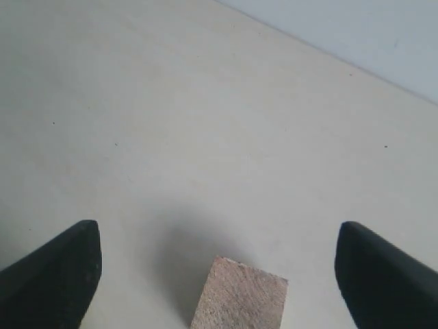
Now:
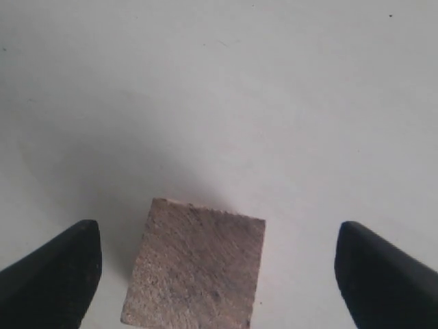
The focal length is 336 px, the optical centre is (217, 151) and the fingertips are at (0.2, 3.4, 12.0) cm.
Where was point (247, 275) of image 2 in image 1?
[274, 317]
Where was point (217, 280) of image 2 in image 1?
[254, 317]
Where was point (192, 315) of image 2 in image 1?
out of view
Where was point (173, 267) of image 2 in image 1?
[225, 304]
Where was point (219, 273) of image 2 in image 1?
[255, 312]
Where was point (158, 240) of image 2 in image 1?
[216, 284]
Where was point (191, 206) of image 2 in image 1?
[239, 264]
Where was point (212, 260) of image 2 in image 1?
[251, 303]
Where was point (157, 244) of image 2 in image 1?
[215, 286]
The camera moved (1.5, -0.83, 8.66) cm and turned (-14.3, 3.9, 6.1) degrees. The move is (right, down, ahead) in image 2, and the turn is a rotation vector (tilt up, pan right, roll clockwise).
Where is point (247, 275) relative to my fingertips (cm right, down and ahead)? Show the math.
Same point in image 1: (274, 317)
Lens distortion: small
Without the rotation = (274, 317) rotated by (14.3, -3.9, -6.1) degrees = (258, 216)
Parallax in y = 216 - 275 = -59 px
Pixels from centre = 216 - 151 = 65 px
Depth = (focal length · move down - pixels from centre · move ahead) / parallax = (336 · (-0.83) - 65 · 8.66) / (-59) = (-278.88 - 562.9) / (-59) = -841.78 / (-59) = 14.3 cm
Right of the camera = (x - centre x) · depth / focal length = (247 - 217) · 14.3 / 336 = 1.3 cm
Down from the camera = (y - centre y) · depth / focal length = (275 - 151) · 14.3 / 336 = 5.3 cm
Offset = (right, down, depth) - fingertips = (1.3, 5.3, 14.3) - (0.2, 3.4, 12.0) = (1.1, 1.9, 2.3) cm
Between the fingers? no
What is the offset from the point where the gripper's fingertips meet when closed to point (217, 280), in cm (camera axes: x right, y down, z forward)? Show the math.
Same point in image 1: (254, 317)
Lens distortion: small
Without the rotation = (254, 317) rotated by (14.3, -3.9, -6.1) degrees = (240, 219)
Parallax in y = 219 - 280 = -61 px
Pixels from centre = 219 - 151 = 68 px
Depth = (focal length · move down - pixels from centre · move ahead) / parallax = (336 · (-0.83) - 68 · 8.66) / (-61) = (-278.88 - 588.88) / (-61) = -867.76 / (-61) = 14.2 cm
Right of the camera = (x - centre x) · depth / focal length = (217 - 217) · 14.2 / 336 = 0.0 cm
Down from the camera = (y - centre y) · depth / focal length = (280 - 151) · 14.2 / 336 = 5.5 cm
Offset = (right, down, depth) - fingertips = (0.0, 5.5, 14.2) - (0.2, 3.4, 12.0) = (-0.2, 2.1, 2.2) cm
Between the fingers? no
